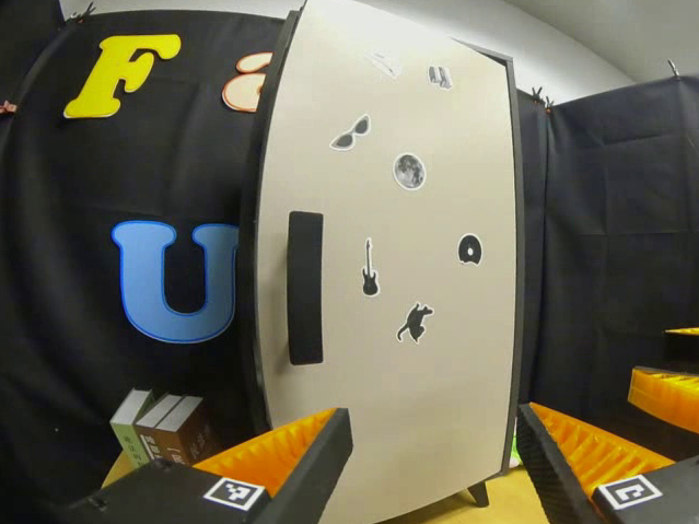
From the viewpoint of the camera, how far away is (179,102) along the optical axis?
2.560 feet

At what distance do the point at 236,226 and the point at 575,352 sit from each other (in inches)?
44.13

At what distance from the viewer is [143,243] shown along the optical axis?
76.0 centimetres

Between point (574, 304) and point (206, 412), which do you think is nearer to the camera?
point (206, 412)

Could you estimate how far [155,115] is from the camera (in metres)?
0.758

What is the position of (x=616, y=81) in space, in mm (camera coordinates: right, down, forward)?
(1553, -1276, 1396)

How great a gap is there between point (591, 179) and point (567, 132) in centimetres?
26.2

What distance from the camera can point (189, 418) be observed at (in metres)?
0.515

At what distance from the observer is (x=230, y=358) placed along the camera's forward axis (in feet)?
2.661

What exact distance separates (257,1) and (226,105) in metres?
0.504

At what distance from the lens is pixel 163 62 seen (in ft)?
2.462

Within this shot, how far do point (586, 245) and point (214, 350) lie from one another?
46.14 inches

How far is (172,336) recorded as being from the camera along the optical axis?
77.2 centimetres

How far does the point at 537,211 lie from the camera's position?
109.3 centimetres

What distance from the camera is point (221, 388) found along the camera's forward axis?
2.611ft

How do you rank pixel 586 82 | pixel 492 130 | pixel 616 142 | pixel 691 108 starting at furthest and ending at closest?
1. pixel 586 82
2. pixel 616 142
3. pixel 691 108
4. pixel 492 130

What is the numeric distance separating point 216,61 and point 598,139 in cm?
129.8

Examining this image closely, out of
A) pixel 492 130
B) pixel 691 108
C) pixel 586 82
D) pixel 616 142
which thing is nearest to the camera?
pixel 492 130

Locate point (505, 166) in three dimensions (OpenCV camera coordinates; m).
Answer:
(0.233, -0.166, 0.475)

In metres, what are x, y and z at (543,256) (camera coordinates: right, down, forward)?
(0.685, -0.017, 1.108)

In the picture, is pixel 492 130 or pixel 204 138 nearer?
pixel 492 130

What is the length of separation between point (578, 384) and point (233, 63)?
5.183 ft
